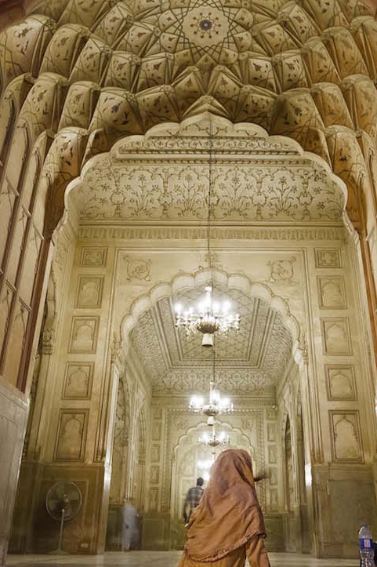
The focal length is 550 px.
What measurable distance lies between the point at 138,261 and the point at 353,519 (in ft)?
18.5

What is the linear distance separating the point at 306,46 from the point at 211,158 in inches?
126

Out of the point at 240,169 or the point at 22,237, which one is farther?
the point at 240,169

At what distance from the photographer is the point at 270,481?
16.7m

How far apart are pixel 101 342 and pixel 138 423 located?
662 centimetres

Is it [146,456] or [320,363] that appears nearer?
[320,363]

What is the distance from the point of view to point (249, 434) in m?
17.5

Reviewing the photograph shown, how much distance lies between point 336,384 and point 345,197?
3834 millimetres

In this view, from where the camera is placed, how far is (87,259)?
34.1ft

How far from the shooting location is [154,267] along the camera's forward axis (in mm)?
10284

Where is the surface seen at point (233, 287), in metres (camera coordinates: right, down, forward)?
(0.84, 0.07, 10.28)

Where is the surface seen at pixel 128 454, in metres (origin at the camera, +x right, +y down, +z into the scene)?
(-1.49, 4.28, 14.07)

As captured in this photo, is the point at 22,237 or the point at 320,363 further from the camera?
the point at 320,363

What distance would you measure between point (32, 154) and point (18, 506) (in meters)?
5.66

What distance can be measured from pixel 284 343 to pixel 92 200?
6.35m

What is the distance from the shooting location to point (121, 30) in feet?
20.1

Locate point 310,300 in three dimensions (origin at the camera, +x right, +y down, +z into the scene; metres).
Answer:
(2.21, 0.31, 9.84)

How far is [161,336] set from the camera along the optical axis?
550 inches

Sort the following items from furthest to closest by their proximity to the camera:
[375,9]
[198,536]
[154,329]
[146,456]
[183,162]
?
1. [146,456]
2. [154,329]
3. [183,162]
4. [375,9]
5. [198,536]

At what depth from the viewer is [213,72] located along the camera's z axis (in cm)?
670

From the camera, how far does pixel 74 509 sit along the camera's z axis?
8761mm

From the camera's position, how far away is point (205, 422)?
57.4 ft

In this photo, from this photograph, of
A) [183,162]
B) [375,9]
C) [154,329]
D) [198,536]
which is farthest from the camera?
[154,329]
